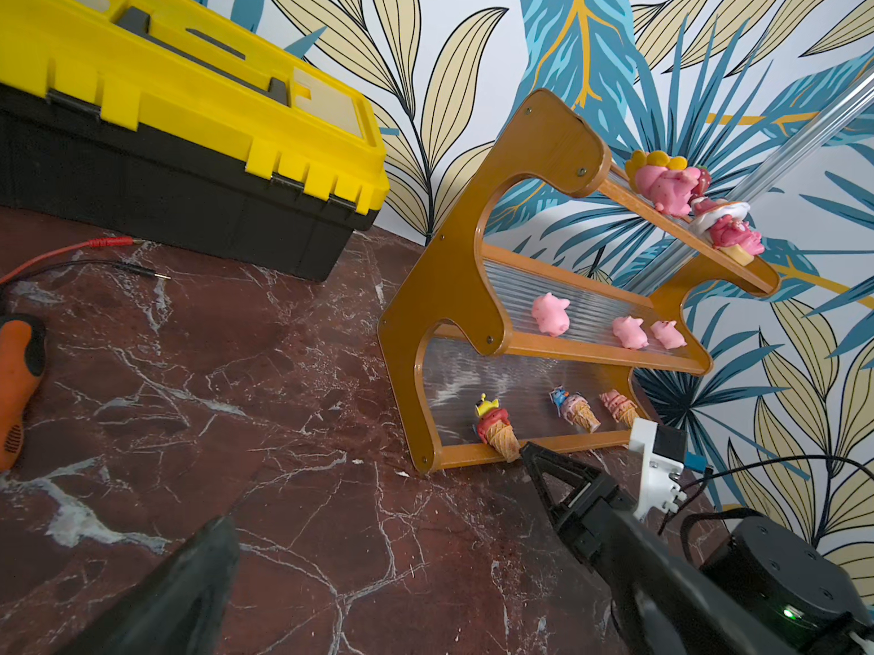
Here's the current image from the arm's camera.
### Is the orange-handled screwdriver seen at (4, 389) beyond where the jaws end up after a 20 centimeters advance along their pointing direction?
Nope

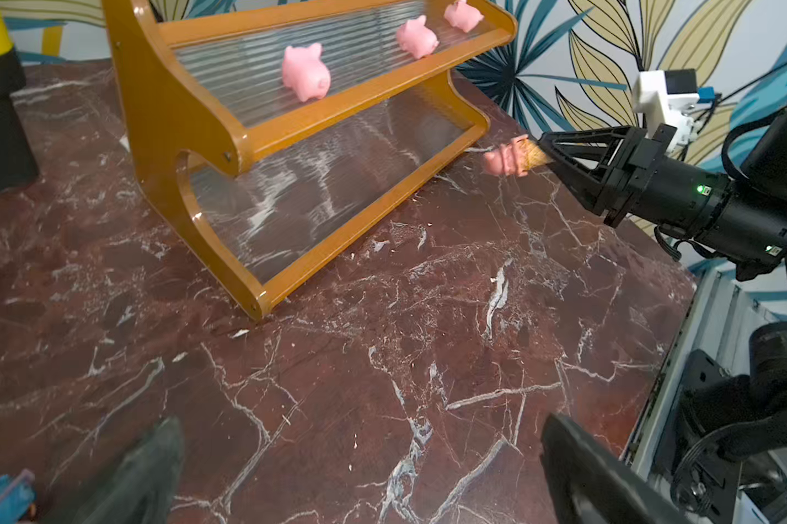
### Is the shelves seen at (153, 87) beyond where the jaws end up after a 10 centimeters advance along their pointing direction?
Yep

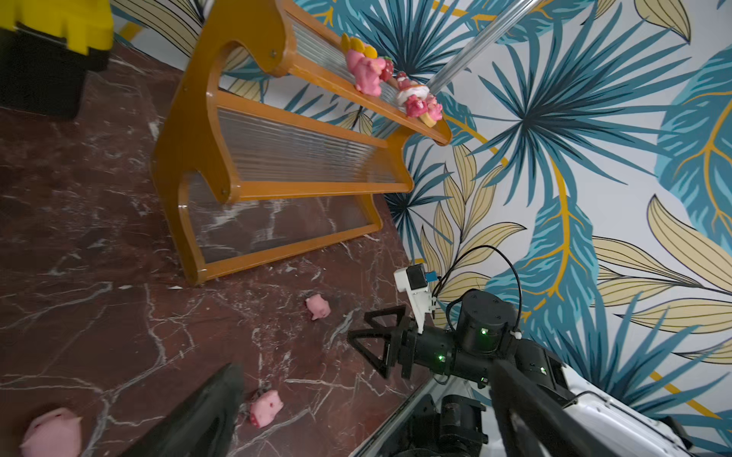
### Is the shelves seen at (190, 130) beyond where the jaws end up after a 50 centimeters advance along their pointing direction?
Nope

